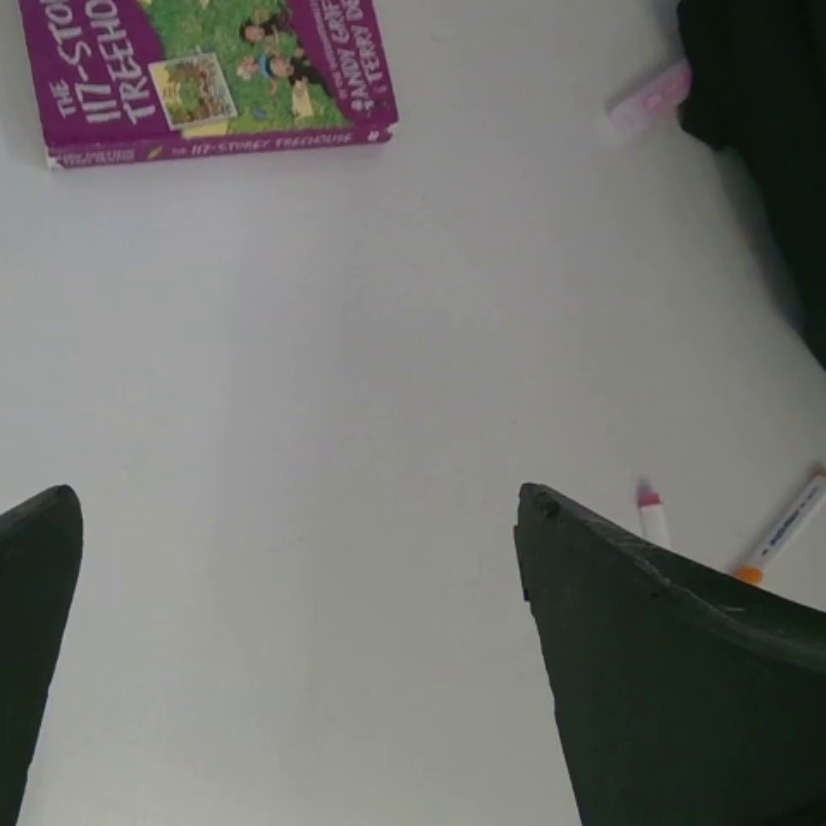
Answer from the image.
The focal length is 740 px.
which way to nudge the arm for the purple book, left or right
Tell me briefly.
left
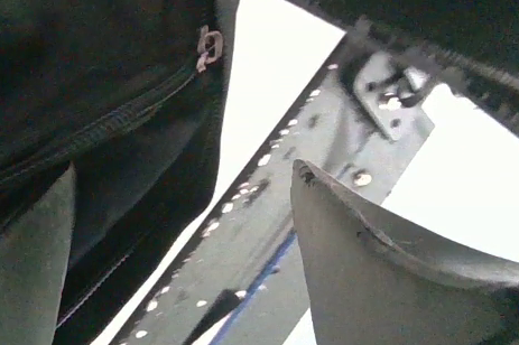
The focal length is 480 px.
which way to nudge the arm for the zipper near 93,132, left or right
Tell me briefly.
left
